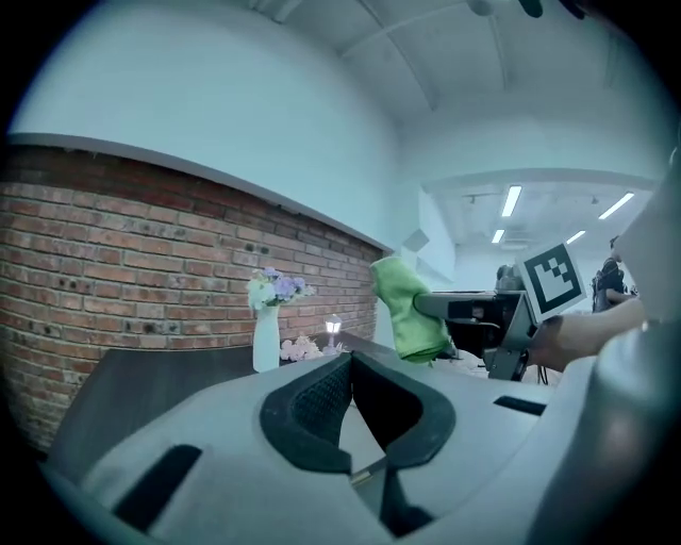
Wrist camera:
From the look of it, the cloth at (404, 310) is 8in from the camera.
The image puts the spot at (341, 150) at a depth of 34in.
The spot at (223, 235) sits 22in from the camera.
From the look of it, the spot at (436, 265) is 102in from the camera.
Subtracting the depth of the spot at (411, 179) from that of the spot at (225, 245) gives -32in.
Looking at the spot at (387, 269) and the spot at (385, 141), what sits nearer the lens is the spot at (387, 269).
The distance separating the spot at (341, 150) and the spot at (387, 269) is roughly 39in.
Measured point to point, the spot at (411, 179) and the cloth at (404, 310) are 64in apart.
